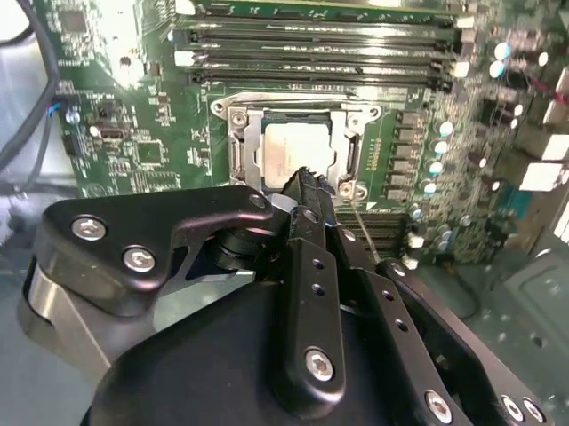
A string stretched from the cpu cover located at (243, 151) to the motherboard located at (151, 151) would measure 59 mm.
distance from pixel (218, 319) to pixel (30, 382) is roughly 177 mm
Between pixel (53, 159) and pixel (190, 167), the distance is 96 mm.
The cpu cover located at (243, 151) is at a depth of 219 mm.
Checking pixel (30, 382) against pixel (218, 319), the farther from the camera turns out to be pixel (30, 382).
